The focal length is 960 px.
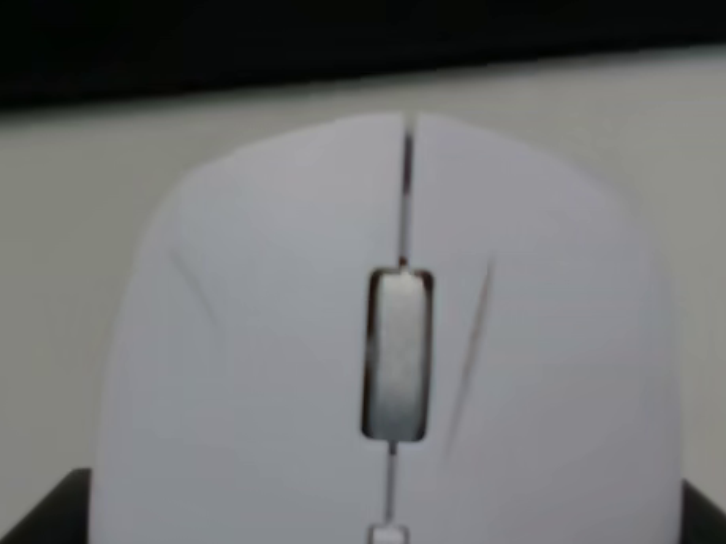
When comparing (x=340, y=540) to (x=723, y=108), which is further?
(x=723, y=108)

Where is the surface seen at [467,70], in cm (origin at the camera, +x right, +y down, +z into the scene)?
(2.2, -4.3, 20.5)

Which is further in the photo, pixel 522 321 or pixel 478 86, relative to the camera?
pixel 478 86

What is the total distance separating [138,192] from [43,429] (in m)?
0.056

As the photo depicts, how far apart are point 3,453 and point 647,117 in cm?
15.6

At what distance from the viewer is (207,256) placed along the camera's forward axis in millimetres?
89

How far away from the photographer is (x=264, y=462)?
0.085 meters

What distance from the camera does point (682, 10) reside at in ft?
0.658

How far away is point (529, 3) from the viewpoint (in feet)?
0.659

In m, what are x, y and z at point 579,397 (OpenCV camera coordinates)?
(0.019, 0.011, 0.086)

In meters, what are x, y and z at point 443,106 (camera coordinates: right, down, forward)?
(0.017, -0.036, 0.207)

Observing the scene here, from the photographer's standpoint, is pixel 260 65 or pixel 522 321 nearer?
pixel 522 321

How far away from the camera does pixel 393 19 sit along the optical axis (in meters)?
0.201

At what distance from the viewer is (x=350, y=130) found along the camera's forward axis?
0.090 meters

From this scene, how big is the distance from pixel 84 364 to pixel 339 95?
8.0cm

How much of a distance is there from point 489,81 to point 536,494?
0.135 meters

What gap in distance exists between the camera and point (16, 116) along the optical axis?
20.0 centimetres

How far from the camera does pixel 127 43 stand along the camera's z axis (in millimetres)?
197

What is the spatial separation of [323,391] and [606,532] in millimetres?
28

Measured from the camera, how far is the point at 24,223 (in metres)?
0.201
